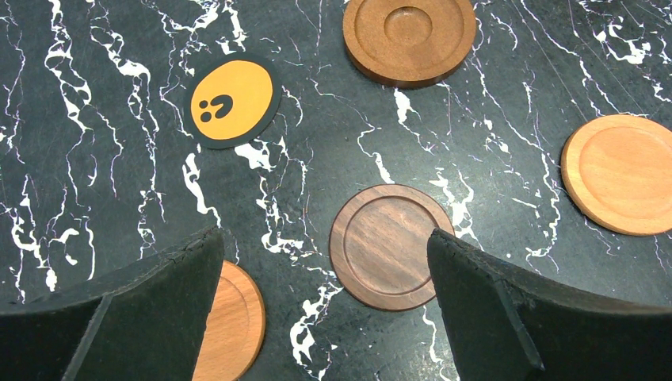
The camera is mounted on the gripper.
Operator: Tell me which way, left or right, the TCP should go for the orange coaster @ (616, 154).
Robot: right
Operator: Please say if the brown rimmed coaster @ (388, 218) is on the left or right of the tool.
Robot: right
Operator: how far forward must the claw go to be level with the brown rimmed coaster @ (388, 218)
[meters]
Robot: 0.062 m
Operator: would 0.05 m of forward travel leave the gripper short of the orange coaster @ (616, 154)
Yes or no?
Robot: yes
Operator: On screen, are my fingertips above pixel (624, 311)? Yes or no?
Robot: yes
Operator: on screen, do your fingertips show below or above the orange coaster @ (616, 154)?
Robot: below
